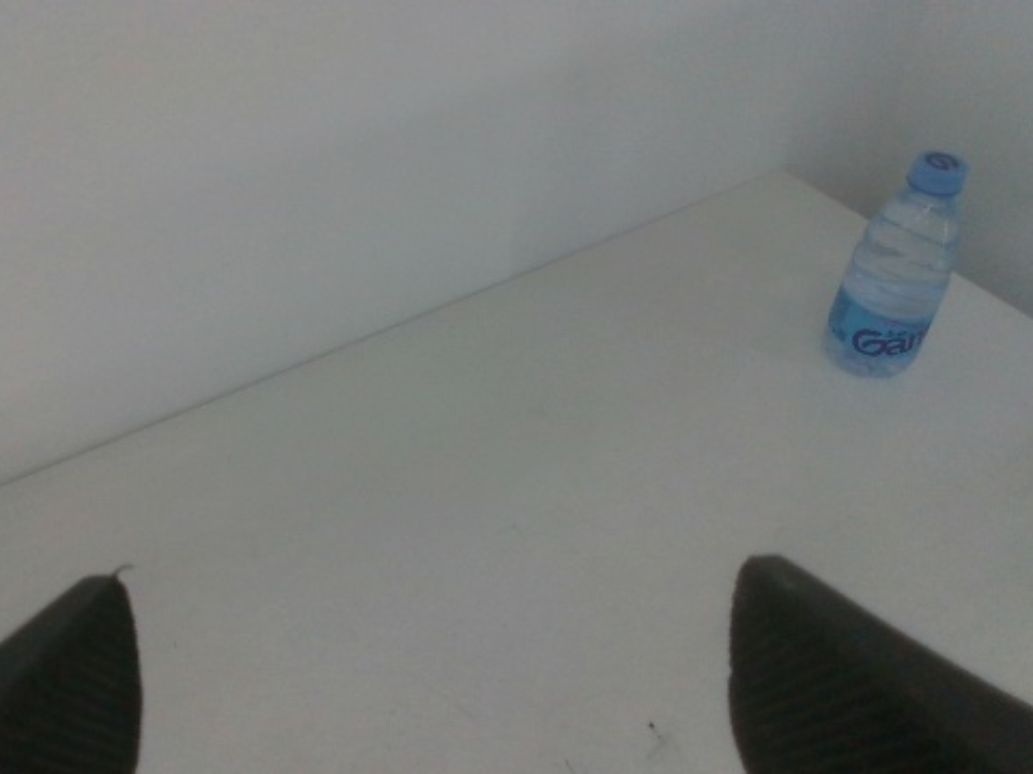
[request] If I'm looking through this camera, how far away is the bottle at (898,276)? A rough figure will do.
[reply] 25 in
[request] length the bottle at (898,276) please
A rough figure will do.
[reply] 6 in
